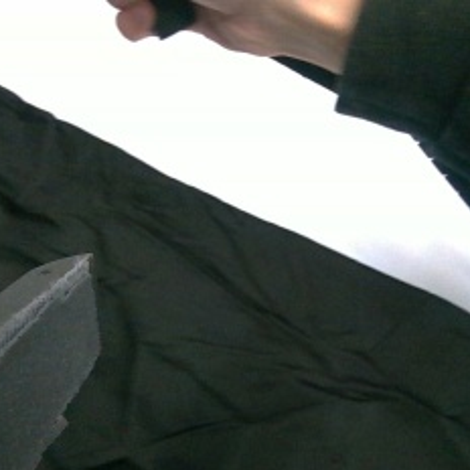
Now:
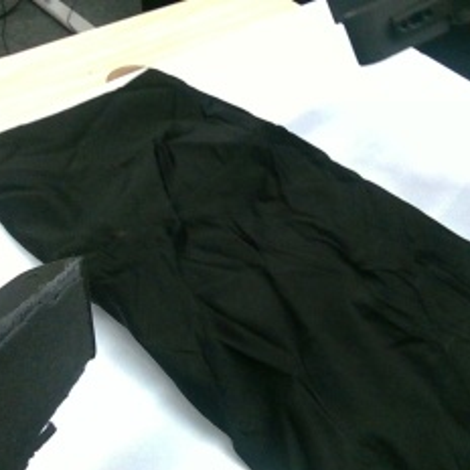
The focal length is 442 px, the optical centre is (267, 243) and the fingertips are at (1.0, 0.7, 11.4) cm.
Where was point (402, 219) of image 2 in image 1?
[99, 161]
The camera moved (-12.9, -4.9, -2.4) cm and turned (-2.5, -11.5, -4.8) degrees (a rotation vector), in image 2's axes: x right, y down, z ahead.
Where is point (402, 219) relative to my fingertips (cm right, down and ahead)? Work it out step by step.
Match in image 1: (99, 161)
Lens distortion: small
Without the rotation = (99, 161) rotated by (2.5, 11.5, 4.8) degrees = (201, 136)
Parallax in x = 201 − 402 = -201 px
Pixels from centre = 201 − 267 = -66 px
Depth = (focal length × move right − pixels from centre × move ahead) / parallax = (442 × (-12.9) − (-66) × (-2.4)) / (-201) = (-5701.8 − 158.4) / (-201) = -5860.2 / (-201) = 29.2 cm
Right of the camera = (x − centre x) × depth / focal length = (402 − 267) × 29.2 / 442 = 8.9 cm
Down from the camera = (y − centre y) × depth / focal length = (219 − 243) × 29.2 / 442 = -1.6 cm
From the fingertips = (right, down, depth) − fingertips = (8.9, -1.6, 29.2) − (1.0, 0.7, 11.4) = (7.9, -2.3, 17.8) cm
Between the fingers? no
